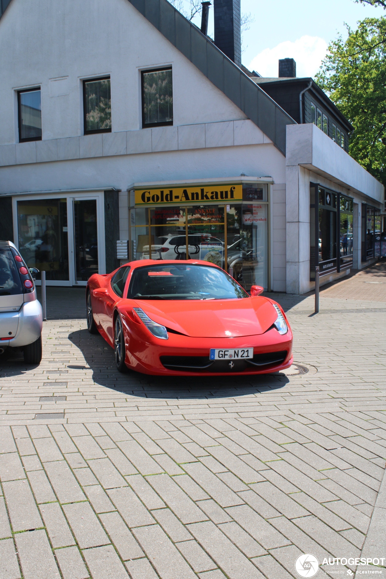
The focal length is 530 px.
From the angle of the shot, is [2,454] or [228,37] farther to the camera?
[228,37]

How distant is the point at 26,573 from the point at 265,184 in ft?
40.3

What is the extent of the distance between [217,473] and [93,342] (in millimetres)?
4912

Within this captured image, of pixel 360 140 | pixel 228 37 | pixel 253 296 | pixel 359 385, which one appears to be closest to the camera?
pixel 359 385

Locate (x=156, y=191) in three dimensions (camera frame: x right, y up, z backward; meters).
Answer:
(-0.99, 2.65, -14.38)

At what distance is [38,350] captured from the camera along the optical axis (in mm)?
6547

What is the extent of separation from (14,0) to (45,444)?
54.5 feet

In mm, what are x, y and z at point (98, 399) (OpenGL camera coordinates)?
(-908, -1055, -5105)

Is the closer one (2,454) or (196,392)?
(2,454)

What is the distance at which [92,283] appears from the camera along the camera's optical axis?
28.6 ft

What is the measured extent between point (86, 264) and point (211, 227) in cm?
437

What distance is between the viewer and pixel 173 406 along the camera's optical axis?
4906 mm

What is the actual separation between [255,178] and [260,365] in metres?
8.66

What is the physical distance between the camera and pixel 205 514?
2.92m

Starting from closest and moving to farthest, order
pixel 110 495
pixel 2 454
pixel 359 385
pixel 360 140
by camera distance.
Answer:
pixel 110 495
pixel 2 454
pixel 359 385
pixel 360 140

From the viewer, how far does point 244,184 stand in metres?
13.3

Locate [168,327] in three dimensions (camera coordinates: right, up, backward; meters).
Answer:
(-0.25, -0.40, -5.55)

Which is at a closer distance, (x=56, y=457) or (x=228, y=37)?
(x=56, y=457)

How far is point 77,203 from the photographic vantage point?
1599cm

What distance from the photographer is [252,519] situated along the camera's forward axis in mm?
2861

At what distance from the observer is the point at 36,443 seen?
391 centimetres

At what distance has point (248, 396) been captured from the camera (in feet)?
17.2

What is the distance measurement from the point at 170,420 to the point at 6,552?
6.77 ft
